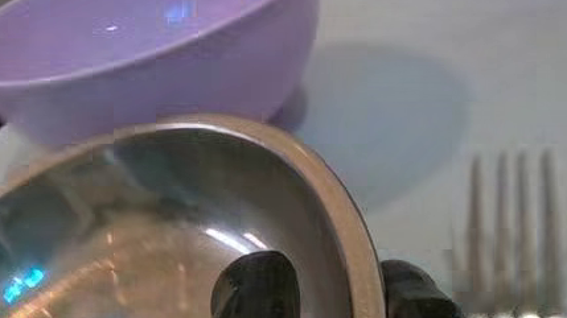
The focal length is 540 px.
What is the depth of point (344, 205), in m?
0.100
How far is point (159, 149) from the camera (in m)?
0.149
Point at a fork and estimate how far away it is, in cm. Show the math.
Location: (516, 312)
Endpoints: (455, 291), (560, 280)
Span in the image = √((560 - 455)² + (291 - 280)²) = 106 px
Real span ≈ 2.7 cm
Distance = focal length · real span / span in the image = 540 · 2.7 / 106 = 13.8 cm
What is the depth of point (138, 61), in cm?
13.8
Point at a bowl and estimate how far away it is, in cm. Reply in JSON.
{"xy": [190, 21], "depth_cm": 24.4}
